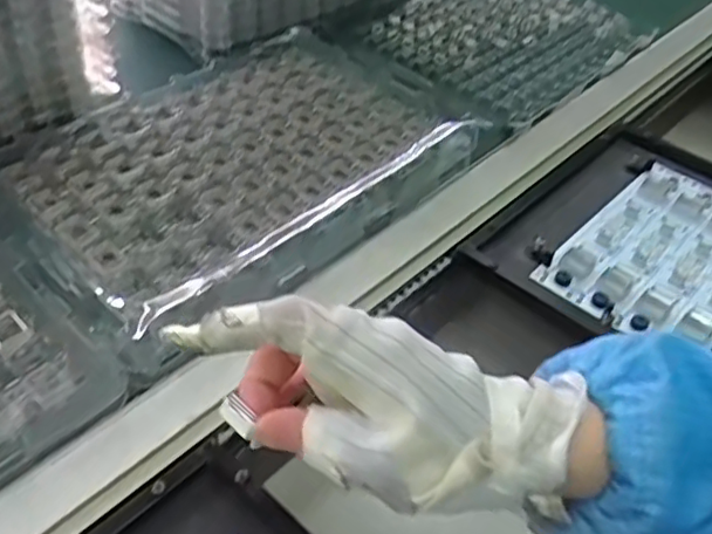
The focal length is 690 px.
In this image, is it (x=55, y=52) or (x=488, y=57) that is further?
(x=488, y=57)

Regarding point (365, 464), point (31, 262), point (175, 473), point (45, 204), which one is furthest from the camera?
point (45, 204)

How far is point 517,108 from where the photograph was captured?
64.9 centimetres

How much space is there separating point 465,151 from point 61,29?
0.33 metres

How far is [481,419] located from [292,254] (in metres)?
0.21

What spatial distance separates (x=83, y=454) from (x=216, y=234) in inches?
6.41

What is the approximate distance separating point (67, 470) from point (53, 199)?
0.20 meters

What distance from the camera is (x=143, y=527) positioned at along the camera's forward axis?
1.148ft

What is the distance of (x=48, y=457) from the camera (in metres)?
0.37

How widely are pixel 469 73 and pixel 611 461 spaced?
1.577 feet

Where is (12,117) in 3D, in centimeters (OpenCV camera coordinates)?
(-27.1, -11.8, 54.0)

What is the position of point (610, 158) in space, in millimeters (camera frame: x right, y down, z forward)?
(226, -96, 622)

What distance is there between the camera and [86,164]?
0.50 metres

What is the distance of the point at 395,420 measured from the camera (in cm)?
26.7

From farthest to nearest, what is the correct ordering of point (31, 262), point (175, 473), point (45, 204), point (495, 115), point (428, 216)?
point (495, 115)
point (428, 216)
point (45, 204)
point (31, 262)
point (175, 473)

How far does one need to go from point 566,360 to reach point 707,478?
3.04 inches

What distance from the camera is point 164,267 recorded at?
0.44 meters

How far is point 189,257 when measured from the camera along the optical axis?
451 millimetres

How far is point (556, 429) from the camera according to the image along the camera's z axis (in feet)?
0.93

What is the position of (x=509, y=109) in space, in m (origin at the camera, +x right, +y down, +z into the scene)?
(0.143, -0.147, 0.650)

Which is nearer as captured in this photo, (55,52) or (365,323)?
(365,323)

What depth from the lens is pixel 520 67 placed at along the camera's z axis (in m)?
0.70

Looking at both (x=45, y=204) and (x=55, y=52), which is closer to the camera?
(x=45, y=204)
